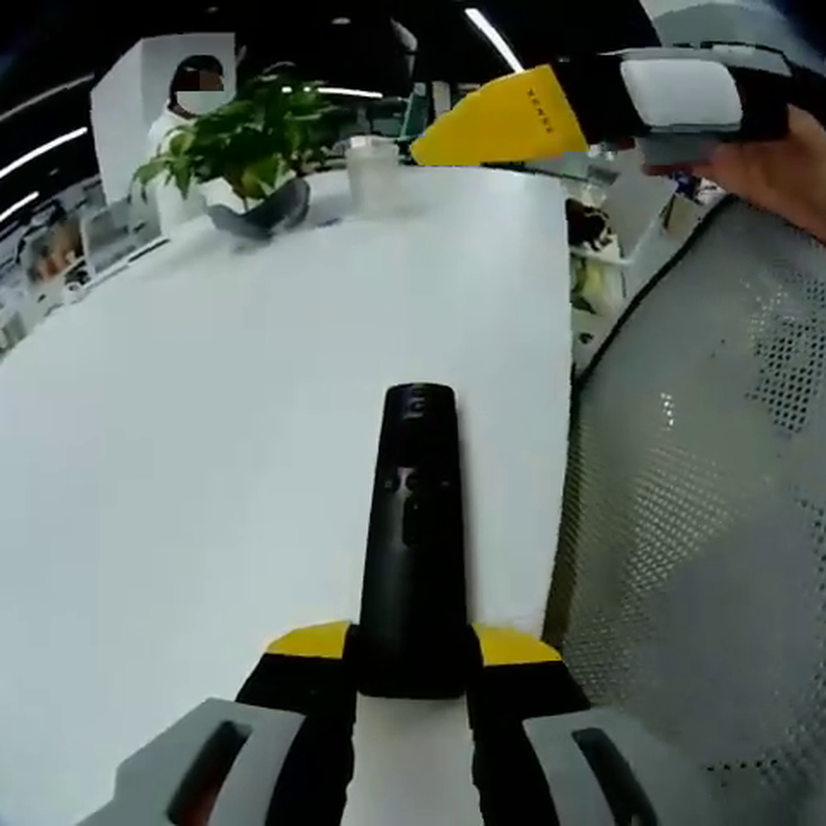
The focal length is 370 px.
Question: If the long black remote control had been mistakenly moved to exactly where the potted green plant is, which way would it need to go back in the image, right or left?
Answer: Right

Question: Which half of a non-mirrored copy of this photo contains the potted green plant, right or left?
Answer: Left

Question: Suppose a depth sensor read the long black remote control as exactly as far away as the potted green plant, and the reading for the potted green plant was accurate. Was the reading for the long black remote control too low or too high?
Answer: Too high

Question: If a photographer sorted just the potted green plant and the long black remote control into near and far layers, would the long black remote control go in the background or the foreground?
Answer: The foreground

